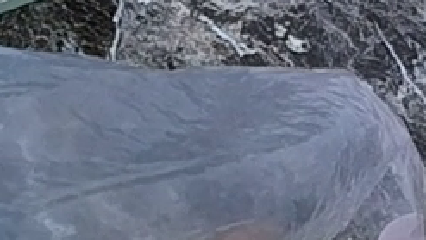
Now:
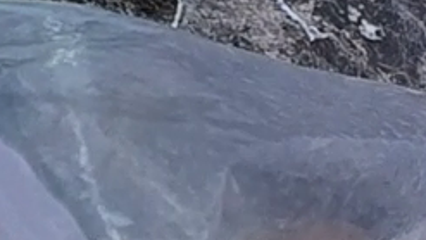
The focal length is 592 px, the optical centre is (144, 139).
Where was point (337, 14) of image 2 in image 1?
[264, 31]
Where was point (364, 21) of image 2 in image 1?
[290, 36]
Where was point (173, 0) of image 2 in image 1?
[111, 28]
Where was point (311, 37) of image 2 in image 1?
[240, 53]
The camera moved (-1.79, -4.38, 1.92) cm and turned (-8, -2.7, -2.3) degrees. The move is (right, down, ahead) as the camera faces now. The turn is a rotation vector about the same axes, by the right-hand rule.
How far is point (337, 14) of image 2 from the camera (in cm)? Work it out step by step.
Match in image 1: (264, 31)
Lens distortion: too large to triangulate
Depth ≈ 35.4 cm
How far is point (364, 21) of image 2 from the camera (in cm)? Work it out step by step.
Match in image 1: (290, 36)
Lens distortion: too large to triangulate
Depth ≈ 35.0 cm
